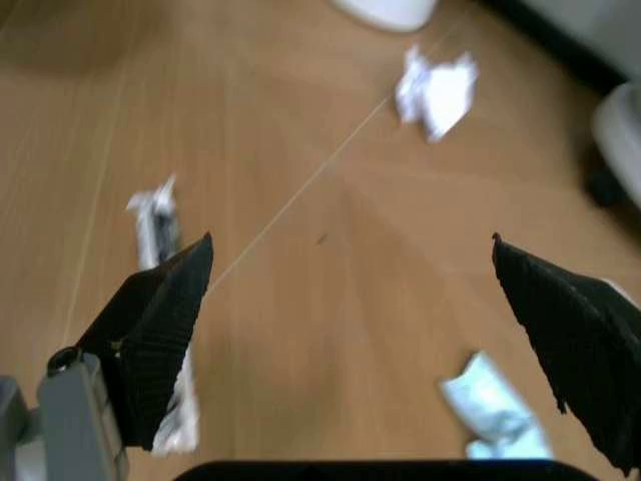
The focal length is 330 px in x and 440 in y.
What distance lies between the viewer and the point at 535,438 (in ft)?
1.128

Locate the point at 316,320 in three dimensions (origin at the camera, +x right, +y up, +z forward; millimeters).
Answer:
(0, -64, 360)

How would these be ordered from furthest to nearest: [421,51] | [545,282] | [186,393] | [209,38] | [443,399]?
[421,51]
[209,38]
[443,399]
[186,393]
[545,282]

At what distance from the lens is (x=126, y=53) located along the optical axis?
1.505 feet

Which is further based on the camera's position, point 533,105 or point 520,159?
point 533,105

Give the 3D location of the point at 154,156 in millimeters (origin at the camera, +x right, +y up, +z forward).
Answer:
(-199, 79, 394)

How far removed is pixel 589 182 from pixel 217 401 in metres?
0.744

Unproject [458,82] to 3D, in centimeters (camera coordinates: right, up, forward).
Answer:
(24.0, 20.3, 54.1)

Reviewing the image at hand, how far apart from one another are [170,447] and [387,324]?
0.790 ft

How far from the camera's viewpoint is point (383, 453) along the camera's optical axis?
1.034ft

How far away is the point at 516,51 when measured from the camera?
85.0 cm

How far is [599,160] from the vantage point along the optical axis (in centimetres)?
70.4

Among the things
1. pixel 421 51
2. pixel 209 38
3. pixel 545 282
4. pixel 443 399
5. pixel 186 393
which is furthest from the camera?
pixel 421 51

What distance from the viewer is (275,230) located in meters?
0.395

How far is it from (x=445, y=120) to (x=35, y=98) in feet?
1.902

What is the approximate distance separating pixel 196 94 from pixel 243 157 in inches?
4.24

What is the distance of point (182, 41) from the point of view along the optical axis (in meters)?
0.502

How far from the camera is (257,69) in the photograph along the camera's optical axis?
522mm

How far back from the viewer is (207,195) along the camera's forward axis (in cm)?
39.0

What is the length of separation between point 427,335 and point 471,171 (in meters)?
0.277

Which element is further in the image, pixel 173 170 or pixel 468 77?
pixel 468 77

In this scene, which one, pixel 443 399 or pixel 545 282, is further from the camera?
pixel 443 399

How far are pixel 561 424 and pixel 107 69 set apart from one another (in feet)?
2.214
